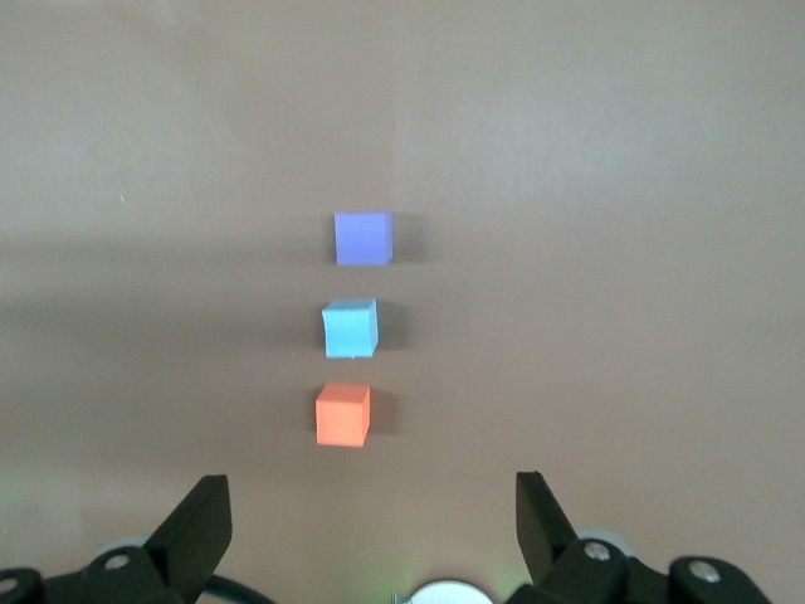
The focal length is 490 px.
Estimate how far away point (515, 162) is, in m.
0.592
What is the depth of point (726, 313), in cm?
60.8
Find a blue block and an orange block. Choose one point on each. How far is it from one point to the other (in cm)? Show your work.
Blue block: pixel (350, 320), depth ≈ 59.7 cm
Orange block: pixel (342, 403), depth ≈ 63.6 cm
Gap across the image ≈ 11.1 cm
Depth gap = 63.6 - 59.7 = 3.9 cm
Total distance = √(gap across the image² + depth gap²) = √(11.1² + 3.9²) = 11.8 cm
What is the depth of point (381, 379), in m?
0.682
